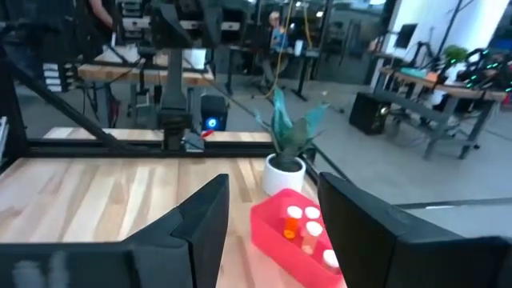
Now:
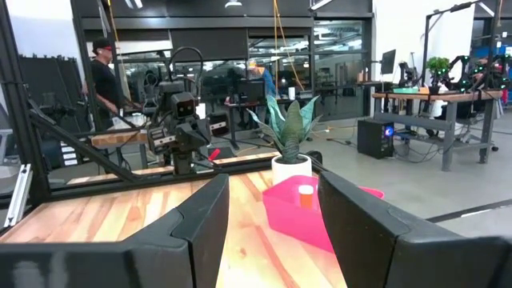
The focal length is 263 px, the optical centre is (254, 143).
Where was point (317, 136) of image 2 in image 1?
[312, 97]
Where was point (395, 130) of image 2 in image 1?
[391, 109]
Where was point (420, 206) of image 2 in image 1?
[392, 191]
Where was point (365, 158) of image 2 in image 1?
[354, 131]
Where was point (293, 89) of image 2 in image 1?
[300, 43]
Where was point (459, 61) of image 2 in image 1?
[477, 54]
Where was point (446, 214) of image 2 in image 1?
[414, 204]
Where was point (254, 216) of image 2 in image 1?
[237, 222]
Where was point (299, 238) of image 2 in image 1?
[278, 262]
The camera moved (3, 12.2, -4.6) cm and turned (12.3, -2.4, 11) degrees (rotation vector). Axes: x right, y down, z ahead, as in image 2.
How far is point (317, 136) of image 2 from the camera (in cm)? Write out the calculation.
Same point in image 1: (312, 97)
Lens distortion: small
With the camera's turn undone = (312, 97) rotated by (-12.3, 2.4, -11) degrees = (318, 142)
Shift in y = 142 - 136 = 6 px, too small to triangulate
Estimated depth: about 505.0 cm
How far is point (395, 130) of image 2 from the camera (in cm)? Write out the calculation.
Same point in image 1: (391, 109)
Lens distortion: small
With the camera's turn undone = (391, 109) rotated by (-12.3, 2.4, -11) degrees = (399, 138)
Shift in y = 138 - 130 = 8 px, too small to triangulate
Estimated depth: about 362.5 cm
